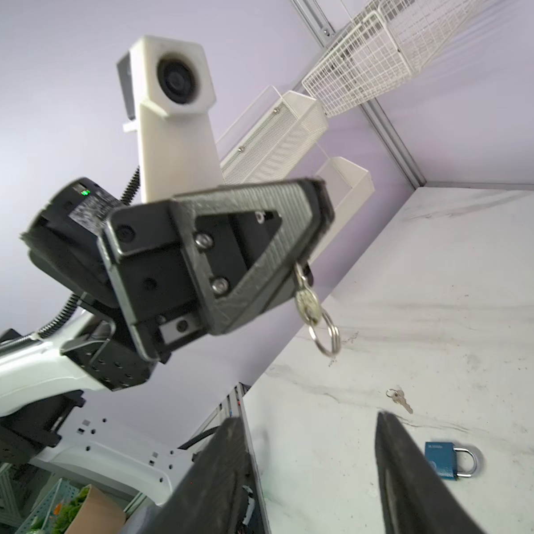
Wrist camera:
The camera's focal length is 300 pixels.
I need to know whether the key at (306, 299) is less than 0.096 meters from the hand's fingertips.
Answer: yes
